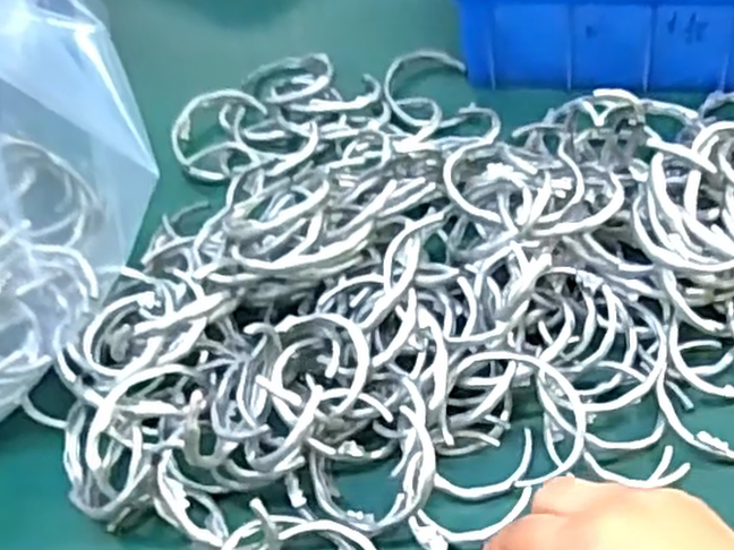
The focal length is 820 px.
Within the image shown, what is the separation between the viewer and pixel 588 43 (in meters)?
0.498

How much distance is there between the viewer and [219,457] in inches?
14.33

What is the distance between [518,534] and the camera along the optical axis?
0.295m

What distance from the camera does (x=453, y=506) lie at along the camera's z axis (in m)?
0.360

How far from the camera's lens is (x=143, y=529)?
39.3 centimetres

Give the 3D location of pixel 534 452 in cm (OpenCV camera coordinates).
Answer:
(7.8, 8.3, 37.0)

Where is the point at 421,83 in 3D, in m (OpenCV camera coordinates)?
(0.040, -0.118, 0.555)

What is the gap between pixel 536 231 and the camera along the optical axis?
1.221 feet

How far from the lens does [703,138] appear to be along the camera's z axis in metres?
0.385

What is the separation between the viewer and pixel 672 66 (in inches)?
19.52

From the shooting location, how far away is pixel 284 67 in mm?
571
